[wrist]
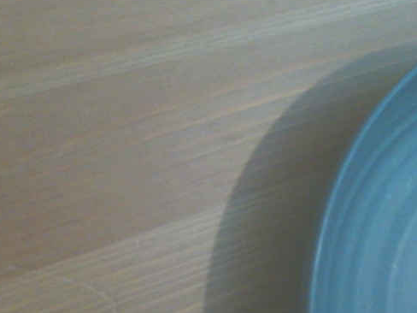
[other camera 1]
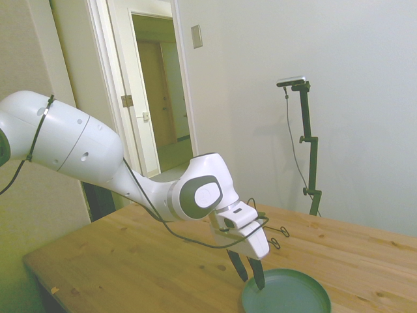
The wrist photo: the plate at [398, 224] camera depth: 6.6 inches
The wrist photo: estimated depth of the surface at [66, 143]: 5.6 inches
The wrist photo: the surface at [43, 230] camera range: 5.4 inches
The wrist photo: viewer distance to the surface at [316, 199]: 6.5 inches
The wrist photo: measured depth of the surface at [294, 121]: 6.6 inches
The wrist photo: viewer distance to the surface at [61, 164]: 5.5 inches
